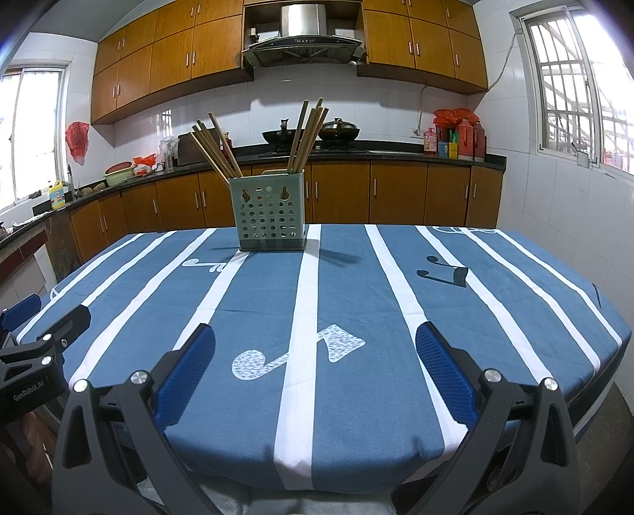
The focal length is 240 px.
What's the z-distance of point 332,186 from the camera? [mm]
1528 mm from the camera.
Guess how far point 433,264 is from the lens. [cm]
Roughly 39.5 cm.
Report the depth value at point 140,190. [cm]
144.3 cm.
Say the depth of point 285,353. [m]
About 0.233 m from the camera.
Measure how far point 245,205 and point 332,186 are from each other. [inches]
Estimated: 46.8 in.
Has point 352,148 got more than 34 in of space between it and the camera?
yes
